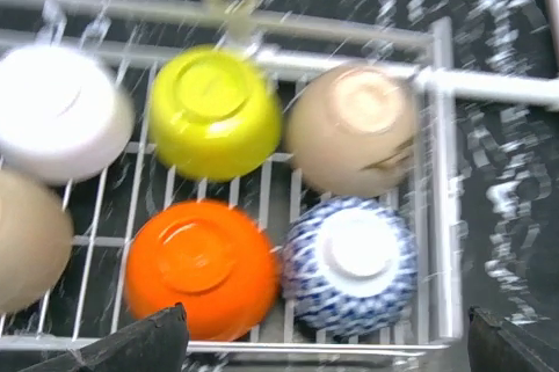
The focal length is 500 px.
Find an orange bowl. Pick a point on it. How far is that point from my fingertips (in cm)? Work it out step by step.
Where the fingertips would meet: at (323, 321), depth ≈ 14.9 cm
Orange bowl: at (200, 259), depth ≈ 34.9 cm
Ahead = object depth − fingertip depth = 34.9 − 14.9 = 20.0 cm
Right of the fingertips ≈ -9.6 cm
Down from the fingertips ≈ -1.9 cm
Straight-line distance = √(ahead² + right² + down²) = √(20.0² + (-9.6)² + (-1.9)²) = 22.3 cm
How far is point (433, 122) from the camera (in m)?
0.41
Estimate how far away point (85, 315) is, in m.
0.42
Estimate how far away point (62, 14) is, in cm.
49.5
